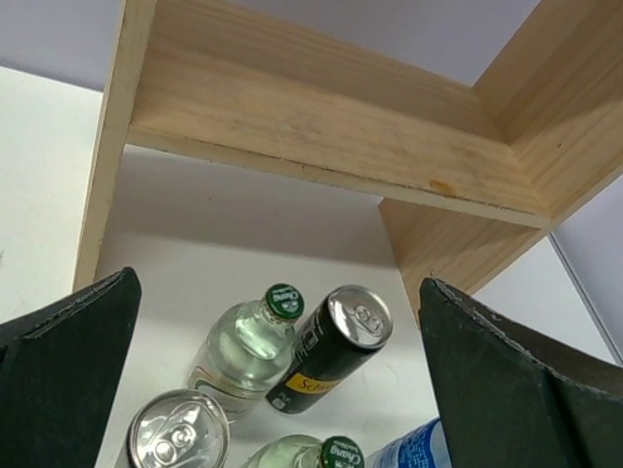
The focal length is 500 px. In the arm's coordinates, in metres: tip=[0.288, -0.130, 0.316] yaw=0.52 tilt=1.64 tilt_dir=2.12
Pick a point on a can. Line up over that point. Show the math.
Can: at (351, 326)
Going straight down, the gripper lands at: (155, 457)
Gap right in the picture ≈ 0.121 m
Gap up in the picture ≈ 0.111 m
Picture right, in the arm's axes = (cos(yaw), sin(yaw)) = (cos(0.52), sin(0.52)) = (0.868, 0.497)
Picture up, in the arm's axes = (-sin(yaw), cos(yaw)) = (-0.497, 0.868)
Move = gap right * picture right + gap up * picture up = 0.121 * (0.868, 0.497) + 0.111 * (-0.497, 0.868) = (0.050, 0.156) m
New position = tip + move = (0.288, -0.130) + (0.050, 0.156) = (0.338, 0.026) m
Length of the move = sqrt(0.050^2 + 0.156^2) = 0.164 m
Lined up already (within 0.02 m)? 0.164 >= 0.02, so no
